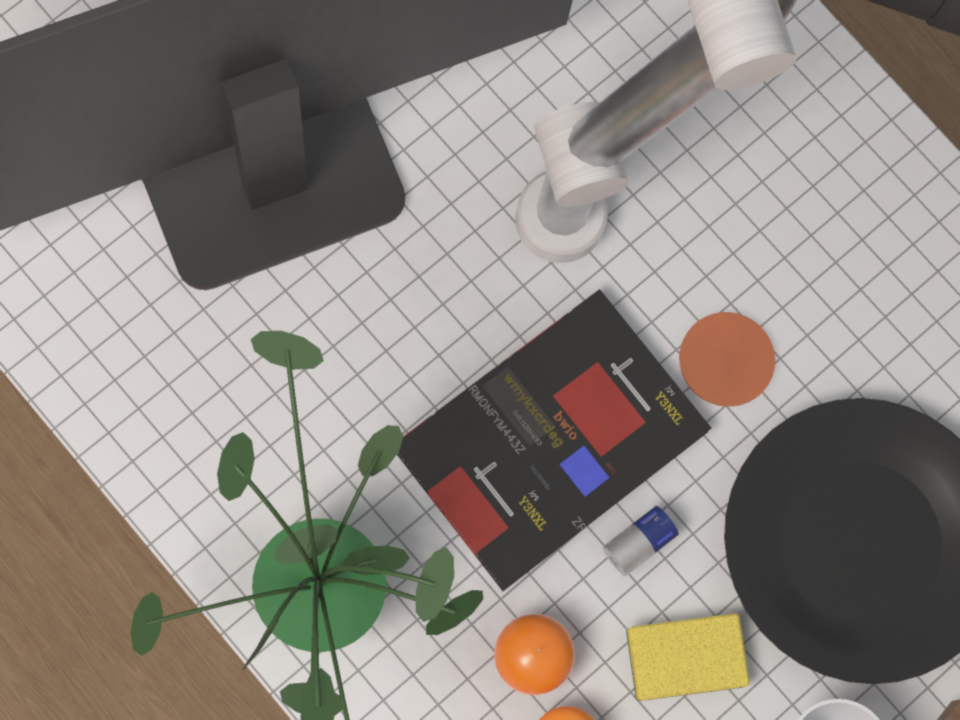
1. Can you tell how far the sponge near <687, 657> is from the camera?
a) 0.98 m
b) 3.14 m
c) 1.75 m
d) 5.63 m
c
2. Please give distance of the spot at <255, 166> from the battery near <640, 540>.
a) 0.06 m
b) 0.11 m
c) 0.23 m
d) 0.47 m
d
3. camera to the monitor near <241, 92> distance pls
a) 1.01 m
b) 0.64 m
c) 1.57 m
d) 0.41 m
c
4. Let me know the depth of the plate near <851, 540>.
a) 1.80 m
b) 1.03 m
a
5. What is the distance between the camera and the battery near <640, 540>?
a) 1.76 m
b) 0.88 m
a
